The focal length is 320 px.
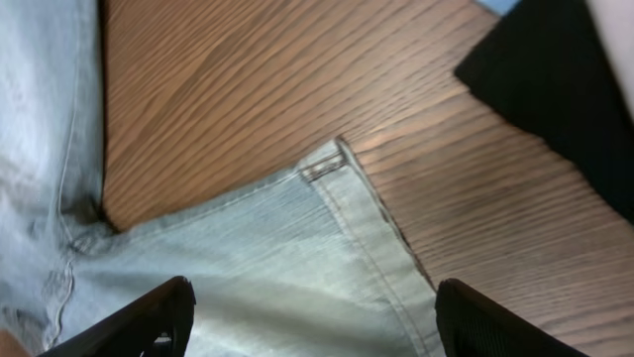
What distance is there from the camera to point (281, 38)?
0.791 feet

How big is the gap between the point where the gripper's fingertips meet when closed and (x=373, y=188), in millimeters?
152

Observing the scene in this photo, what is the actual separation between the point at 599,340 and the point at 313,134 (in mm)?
231

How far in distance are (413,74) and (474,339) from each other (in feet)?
0.578

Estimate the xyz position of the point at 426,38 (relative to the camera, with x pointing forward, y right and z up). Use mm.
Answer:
(206, 72, 89)

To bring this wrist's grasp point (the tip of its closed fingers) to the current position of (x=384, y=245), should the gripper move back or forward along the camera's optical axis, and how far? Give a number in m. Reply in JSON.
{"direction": "forward", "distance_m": 0.147}

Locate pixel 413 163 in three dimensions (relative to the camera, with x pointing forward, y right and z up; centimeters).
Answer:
(22.3, 6.9, 1.0)

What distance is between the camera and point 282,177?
26.3 centimetres

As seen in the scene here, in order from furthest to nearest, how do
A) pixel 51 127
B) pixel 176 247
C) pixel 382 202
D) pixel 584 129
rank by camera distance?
pixel 51 127, pixel 176 247, pixel 382 202, pixel 584 129

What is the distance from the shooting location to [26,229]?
0.414m

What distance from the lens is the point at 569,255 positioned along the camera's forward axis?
0.653 ft

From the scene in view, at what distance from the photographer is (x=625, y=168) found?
6.84 inches

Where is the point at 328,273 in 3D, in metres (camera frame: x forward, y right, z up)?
(0.264, 0.012, -0.079)

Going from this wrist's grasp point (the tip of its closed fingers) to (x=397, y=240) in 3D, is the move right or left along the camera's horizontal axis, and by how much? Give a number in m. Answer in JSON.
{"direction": "right", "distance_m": 0.062}

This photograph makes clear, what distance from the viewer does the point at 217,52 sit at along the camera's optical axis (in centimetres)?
26.3

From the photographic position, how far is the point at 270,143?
26.1 centimetres

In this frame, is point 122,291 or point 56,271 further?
point 56,271

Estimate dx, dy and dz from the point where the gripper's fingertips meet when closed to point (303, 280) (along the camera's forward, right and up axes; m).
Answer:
(0.180, -0.009, -0.053)

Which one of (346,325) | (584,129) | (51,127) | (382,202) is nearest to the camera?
(584,129)

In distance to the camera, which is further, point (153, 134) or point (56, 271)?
point (56, 271)

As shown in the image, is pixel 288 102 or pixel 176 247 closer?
pixel 288 102

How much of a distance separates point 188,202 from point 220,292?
92 millimetres

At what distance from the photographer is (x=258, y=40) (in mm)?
248

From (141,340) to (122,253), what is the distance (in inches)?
13.21

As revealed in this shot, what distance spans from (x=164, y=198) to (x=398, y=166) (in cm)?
22.6

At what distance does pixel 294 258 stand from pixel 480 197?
151 mm

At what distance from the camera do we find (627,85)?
0.164 meters
